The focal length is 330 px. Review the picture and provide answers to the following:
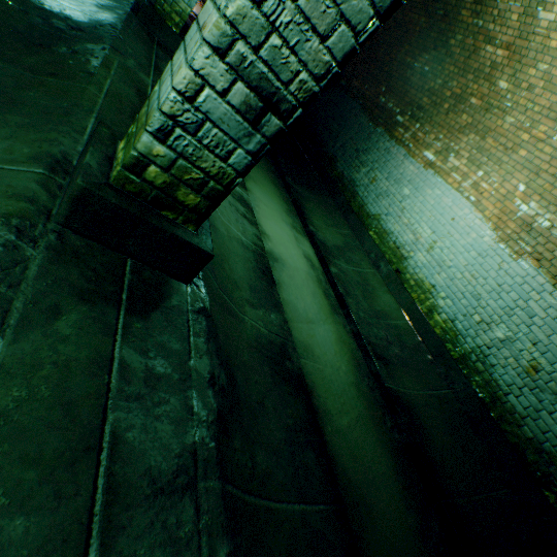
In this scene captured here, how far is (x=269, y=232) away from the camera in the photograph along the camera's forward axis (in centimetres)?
472

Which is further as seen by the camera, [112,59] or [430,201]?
[430,201]

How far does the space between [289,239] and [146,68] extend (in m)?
2.72

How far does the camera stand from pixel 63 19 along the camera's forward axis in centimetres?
351

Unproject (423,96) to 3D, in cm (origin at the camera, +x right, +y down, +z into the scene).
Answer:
(316, -394, 747)

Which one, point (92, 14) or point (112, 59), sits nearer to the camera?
point (112, 59)

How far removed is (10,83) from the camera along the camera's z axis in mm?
2088

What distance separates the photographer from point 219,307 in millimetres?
2024

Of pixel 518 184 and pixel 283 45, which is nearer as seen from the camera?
pixel 283 45

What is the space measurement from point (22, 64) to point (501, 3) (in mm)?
6934

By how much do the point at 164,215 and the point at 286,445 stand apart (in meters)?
1.47

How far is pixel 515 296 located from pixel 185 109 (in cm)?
507

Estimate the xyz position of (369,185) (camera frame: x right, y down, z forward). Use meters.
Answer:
(2.08, -2.10, 7.69)

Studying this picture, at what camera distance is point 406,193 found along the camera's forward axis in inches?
268

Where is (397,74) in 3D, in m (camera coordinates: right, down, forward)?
(2.91, -4.93, 8.38)

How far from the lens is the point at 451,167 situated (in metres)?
6.28

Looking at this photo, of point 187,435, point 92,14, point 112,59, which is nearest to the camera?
point 187,435

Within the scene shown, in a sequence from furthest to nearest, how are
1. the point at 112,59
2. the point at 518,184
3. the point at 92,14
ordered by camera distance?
the point at 518,184
the point at 92,14
the point at 112,59

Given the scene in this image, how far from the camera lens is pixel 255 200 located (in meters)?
5.19

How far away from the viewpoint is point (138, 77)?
130 inches

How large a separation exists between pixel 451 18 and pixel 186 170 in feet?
26.3

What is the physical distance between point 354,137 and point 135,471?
30.4 feet

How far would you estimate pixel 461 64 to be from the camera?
21.7ft
